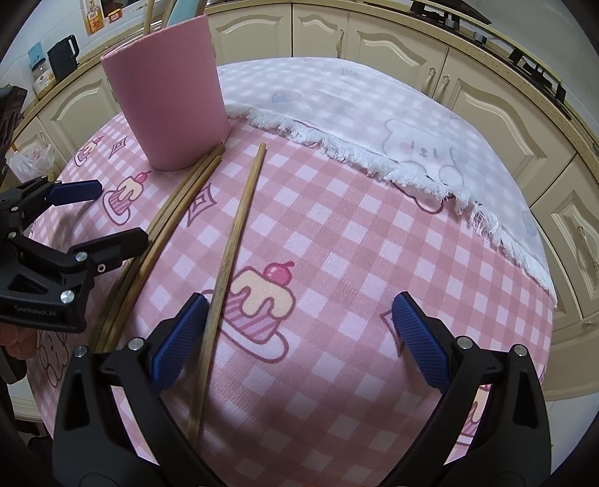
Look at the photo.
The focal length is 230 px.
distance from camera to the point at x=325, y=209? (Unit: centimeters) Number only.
14.2
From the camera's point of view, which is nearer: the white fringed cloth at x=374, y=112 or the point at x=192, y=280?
point at x=192, y=280
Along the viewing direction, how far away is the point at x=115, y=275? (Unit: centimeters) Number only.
11.6
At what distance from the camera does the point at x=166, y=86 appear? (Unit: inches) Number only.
4.1
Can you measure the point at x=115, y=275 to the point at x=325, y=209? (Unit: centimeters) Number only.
14.9
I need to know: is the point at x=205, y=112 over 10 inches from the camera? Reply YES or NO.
NO
